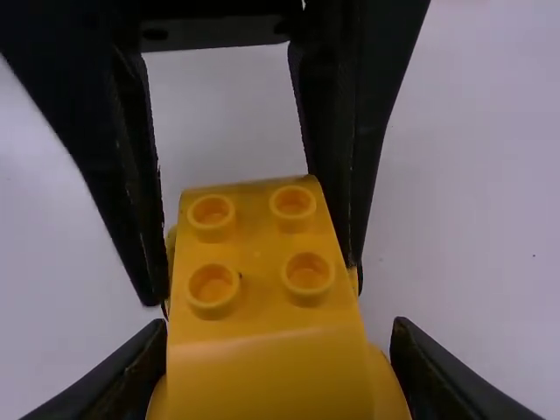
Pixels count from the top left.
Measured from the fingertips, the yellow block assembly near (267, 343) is 3.5 centimeters away.
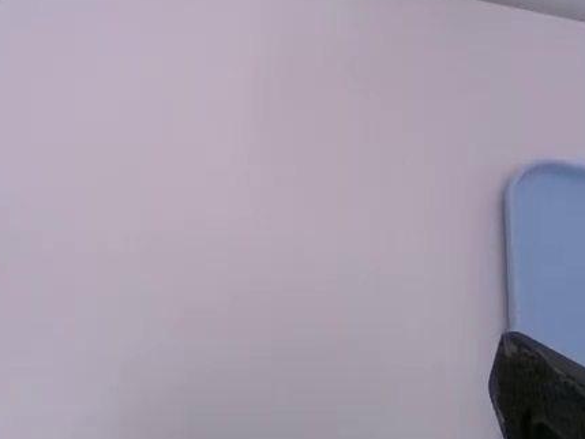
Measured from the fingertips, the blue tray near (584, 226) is 32.0 centimeters away.
